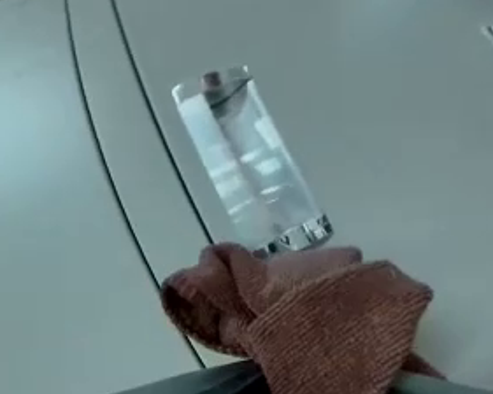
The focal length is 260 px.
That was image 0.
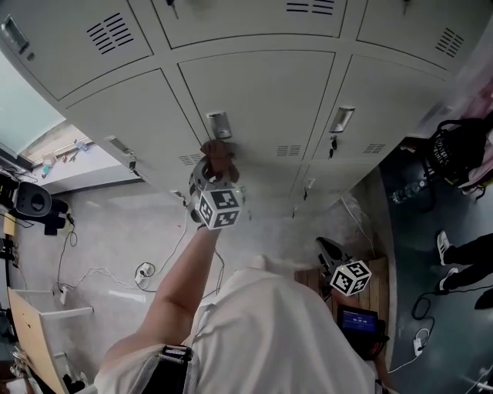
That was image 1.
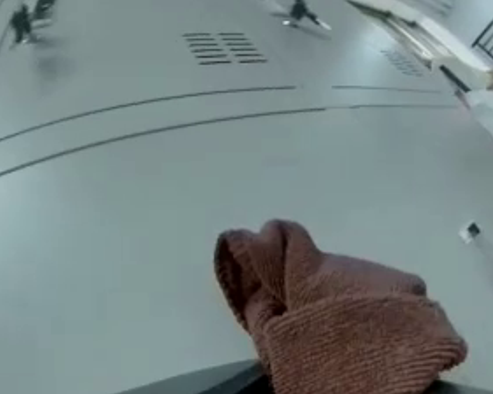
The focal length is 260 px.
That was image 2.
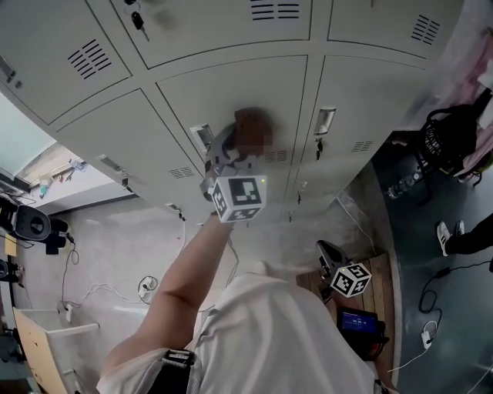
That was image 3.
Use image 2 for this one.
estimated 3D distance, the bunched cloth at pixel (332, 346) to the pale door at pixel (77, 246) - 120 mm
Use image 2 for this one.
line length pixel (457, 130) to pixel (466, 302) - 248 mm
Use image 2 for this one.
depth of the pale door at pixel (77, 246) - 119 mm
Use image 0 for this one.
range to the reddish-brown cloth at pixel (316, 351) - 65 mm
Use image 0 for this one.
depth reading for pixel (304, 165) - 136 mm
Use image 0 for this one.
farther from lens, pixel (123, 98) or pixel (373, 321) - Pixel (123, 98)
